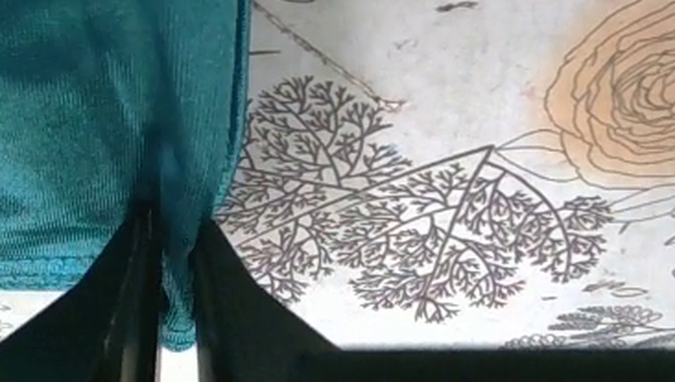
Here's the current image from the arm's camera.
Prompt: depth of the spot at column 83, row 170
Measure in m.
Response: 0.132 m

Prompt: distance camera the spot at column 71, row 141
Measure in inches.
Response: 5.0 in

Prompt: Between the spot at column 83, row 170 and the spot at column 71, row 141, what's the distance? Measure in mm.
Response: 7 mm

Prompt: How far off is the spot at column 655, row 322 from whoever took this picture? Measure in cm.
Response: 17.5 cm

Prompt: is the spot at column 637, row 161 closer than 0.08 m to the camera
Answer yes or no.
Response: no

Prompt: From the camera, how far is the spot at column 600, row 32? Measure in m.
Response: 0.124 m

